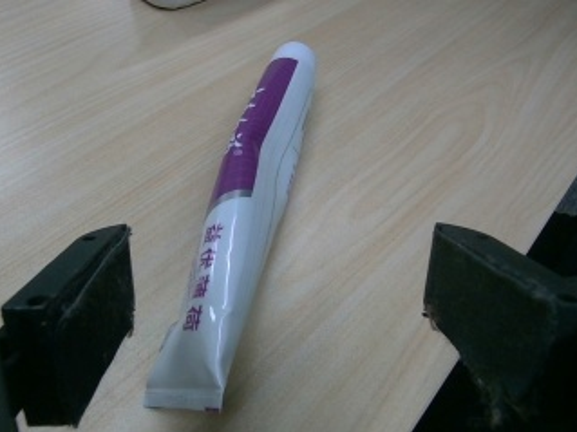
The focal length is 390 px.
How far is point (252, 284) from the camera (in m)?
0.133
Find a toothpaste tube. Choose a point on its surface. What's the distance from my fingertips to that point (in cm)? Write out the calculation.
Where the fingertips would meet: pixel (285, 239), depth ≈ 11.2 cm
Toothpaste tube: pixel (250, 194), depth ≈ 14.8 cm
Ahead = object depth − fingertip depth = 14.8 − 11.2 = 3.6 cm
Right of the fingertips ≈ -1.0 cm
Down from the fingertips ≈ -1.5 cm
Straight-line distance = √(ahead² + right² + down²) = √(3.6² + (-1.0)² + (-1.5)²) = 4.0 cm
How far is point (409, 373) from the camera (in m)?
0.137
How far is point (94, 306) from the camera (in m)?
0.076
